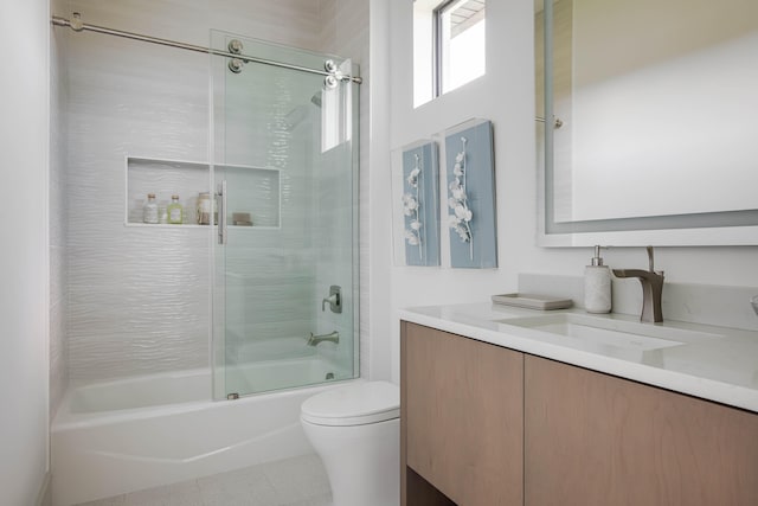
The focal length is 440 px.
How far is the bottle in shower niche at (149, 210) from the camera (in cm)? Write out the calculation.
Endpoints: (150, 193), (150, 223)
Actual span ~ 18.8 cm
Span in the image = 223 - 193 = 30 px
Distance = focal length * actual span / span in the image = 440 * 18.8 / 30 = 275.7 cm
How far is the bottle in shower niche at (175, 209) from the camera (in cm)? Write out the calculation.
Endpoints: (174, 194), (174, 224)
Actual span ~ 18.6 cm
Span in the image = 224 - 194 = 30 px
Distance = focal length * actual span / span in the image = 440 * 18.6 / 30 = 272.8 cm
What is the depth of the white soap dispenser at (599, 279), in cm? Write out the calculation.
Endpoints: (597, 245), (597, 314)
Actual span ~ 19.2 cm
Span in the image = 314 - 245 = 69 px
Distance = focal length * actual span / span in the image = 440 * 19.2 / 69 = 122.4 cm
